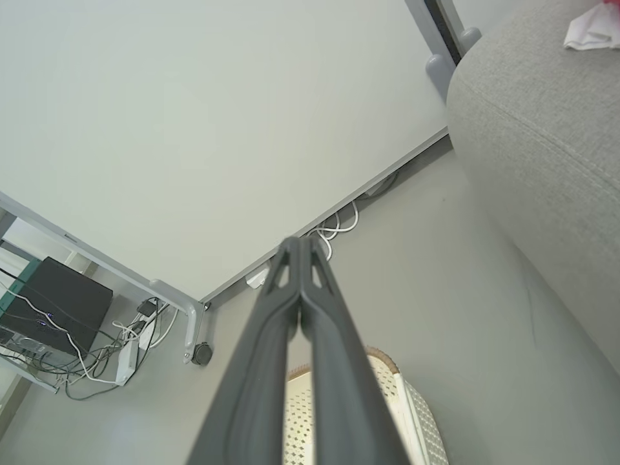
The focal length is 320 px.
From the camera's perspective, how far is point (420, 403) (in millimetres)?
392

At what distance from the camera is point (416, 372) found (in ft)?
1.787

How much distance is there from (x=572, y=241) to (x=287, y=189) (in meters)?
0.643

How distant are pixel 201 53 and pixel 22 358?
1999 millimetres

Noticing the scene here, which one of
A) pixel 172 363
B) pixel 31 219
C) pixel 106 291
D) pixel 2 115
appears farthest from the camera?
pixel 106 291

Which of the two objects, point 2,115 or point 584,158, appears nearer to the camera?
point 584,158

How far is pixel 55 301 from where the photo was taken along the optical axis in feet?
5.668

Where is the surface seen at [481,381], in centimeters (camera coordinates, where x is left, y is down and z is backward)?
(-25.7, 22.4, -47.4)

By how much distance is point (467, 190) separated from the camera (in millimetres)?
703

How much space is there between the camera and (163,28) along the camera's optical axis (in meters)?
0.568

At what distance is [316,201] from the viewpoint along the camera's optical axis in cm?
84.3

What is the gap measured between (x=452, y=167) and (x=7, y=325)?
2038mm

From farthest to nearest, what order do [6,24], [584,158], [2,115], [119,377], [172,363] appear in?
[119,377] → [172,363] → [2,115] → [6,24] → [584,158]

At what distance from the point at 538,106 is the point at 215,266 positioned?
86.9cm

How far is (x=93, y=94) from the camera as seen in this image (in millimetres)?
622

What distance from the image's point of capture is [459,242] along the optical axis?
0.641m

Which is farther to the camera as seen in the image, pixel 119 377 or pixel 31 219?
pixel 119 377

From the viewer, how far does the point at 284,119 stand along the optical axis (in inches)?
27.50

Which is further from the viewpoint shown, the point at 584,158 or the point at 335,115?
the point at 335,115

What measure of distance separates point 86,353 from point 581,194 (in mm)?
2147

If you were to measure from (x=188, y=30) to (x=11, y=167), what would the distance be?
53.6 cm

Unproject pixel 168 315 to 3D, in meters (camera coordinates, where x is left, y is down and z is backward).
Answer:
(0.600, 0.352, -1.321)

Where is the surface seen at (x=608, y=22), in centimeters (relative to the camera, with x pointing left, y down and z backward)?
(-22.0, -15.4, -22.1)
